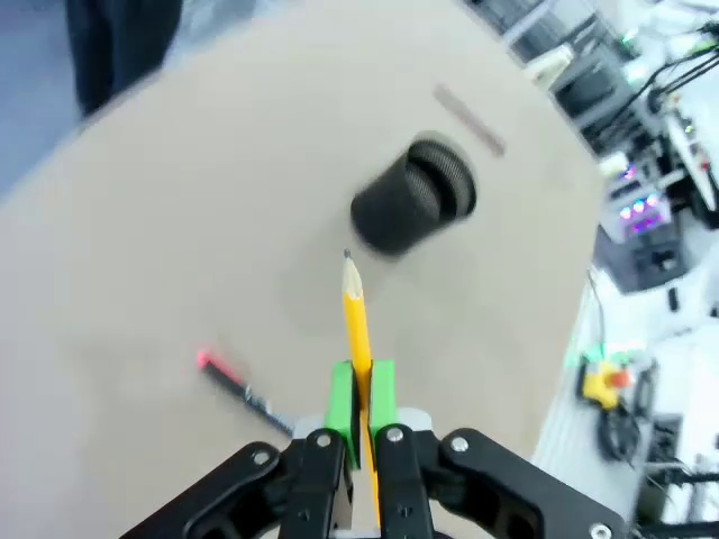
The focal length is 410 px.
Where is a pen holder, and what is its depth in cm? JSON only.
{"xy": [408, 210], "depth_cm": 34.3}
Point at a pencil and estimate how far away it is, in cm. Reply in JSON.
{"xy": [355, 313], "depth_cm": 13.9}
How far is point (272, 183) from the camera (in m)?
0.38
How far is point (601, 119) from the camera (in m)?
2.21
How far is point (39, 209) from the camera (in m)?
0.27
